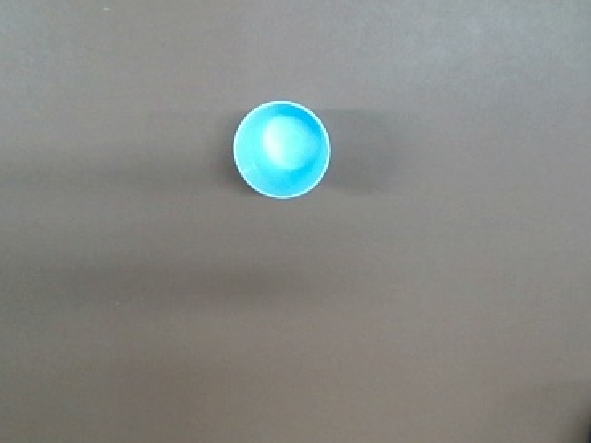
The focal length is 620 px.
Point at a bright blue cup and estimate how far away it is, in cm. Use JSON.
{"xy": [283, 146], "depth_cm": 56.5}
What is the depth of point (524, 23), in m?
0.532
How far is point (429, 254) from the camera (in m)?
0.590
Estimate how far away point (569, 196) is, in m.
0.569
